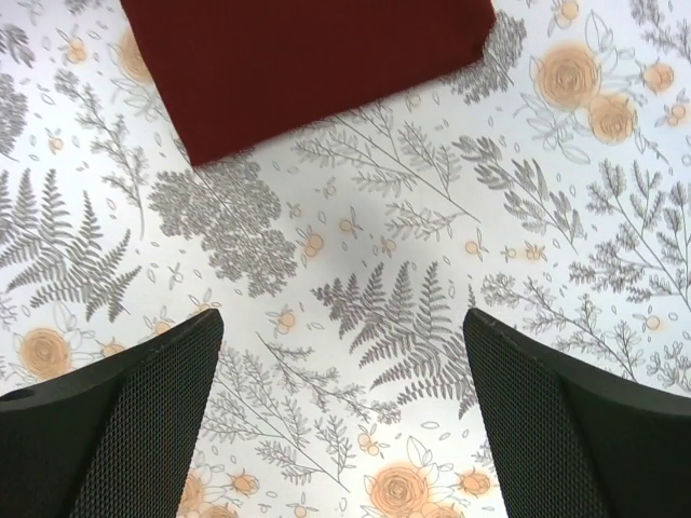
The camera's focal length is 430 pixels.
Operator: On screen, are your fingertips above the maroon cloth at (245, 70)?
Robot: no
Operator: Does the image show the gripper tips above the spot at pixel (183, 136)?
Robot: no
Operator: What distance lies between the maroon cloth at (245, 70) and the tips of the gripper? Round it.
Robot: 8 in
